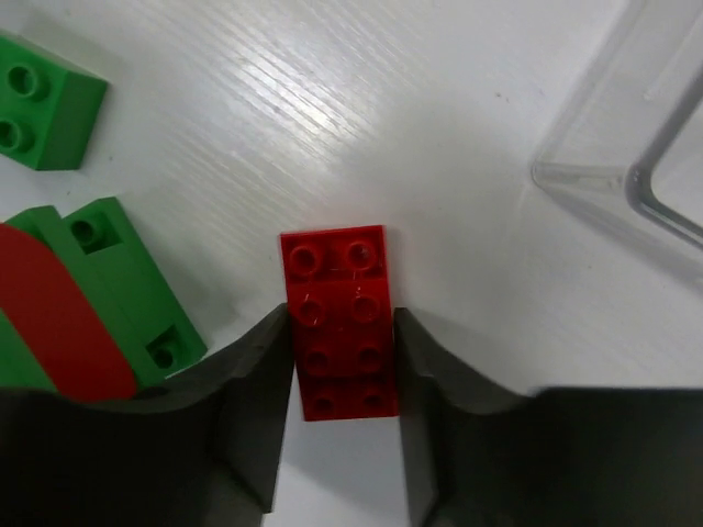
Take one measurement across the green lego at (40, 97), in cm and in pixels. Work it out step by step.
Physical size ≈ 3.2 cm
Endpoints: (19, 161), (55, 56)
Apparent size = √((55 − 19)² + (161 − 56)²) = 111 px
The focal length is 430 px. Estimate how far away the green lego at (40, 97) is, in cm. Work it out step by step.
Distance = focal length × physical size / apparent size = 430 × 3.2 / 111 = 12.4 cm
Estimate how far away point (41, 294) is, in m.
0.101
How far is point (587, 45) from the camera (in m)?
0.129
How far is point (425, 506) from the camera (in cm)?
7.7
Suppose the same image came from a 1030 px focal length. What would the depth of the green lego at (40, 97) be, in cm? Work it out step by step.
Distance = focal length × physical size / apparent size = 1030 × 3.2 / 111 = 29.7 cm
